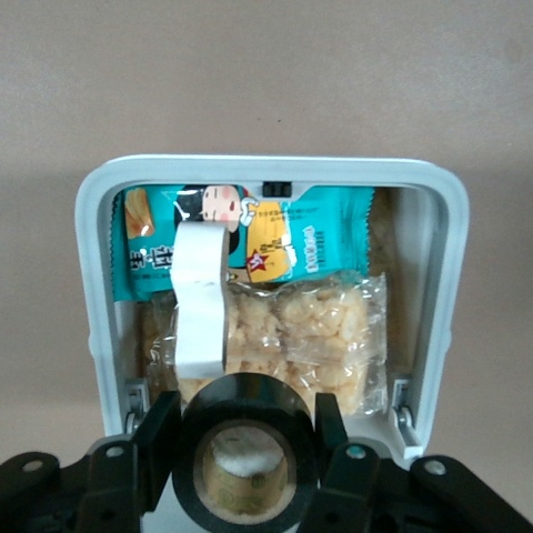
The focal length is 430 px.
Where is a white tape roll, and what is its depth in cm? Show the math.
Location: (199, 265)
Opposite edges: (196, 378), (200, 223)
Span in the image = √((200 - 196)² + (378 - 223)²) = 155 px
True span ≈ 5.9 cm
Depth = focal length · true span / span in the image = 430 · 5.9 / 155 = 16.4 cm
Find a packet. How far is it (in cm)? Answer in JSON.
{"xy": [312, 235], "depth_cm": 17.3}
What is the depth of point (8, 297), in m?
0.290
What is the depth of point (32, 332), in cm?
29.8
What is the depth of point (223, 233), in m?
0.165
